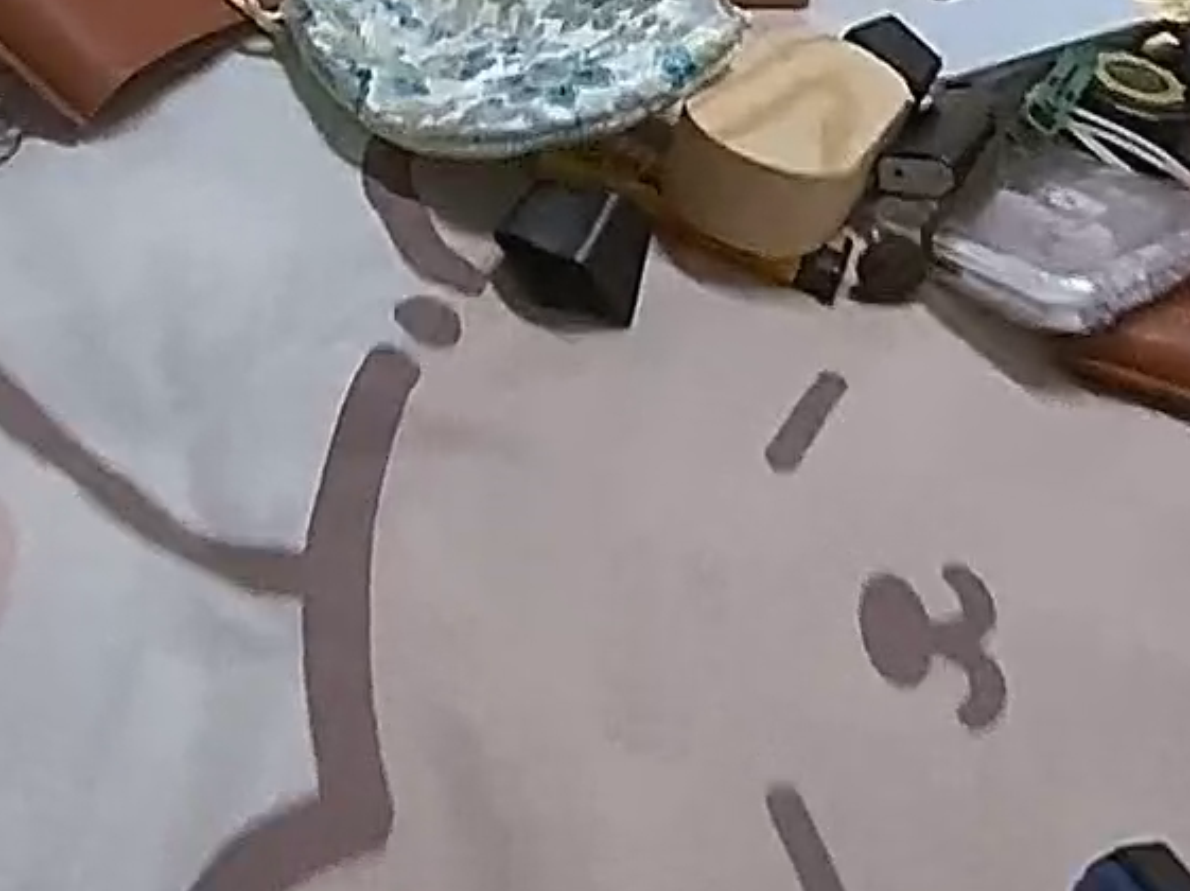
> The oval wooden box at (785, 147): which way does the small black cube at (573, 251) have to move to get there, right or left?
Right.
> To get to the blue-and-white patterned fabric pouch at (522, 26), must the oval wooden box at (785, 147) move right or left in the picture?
Left.
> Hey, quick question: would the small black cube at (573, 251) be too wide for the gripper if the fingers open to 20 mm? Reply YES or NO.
YES.
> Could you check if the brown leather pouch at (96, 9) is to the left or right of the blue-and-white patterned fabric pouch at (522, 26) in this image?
Left.
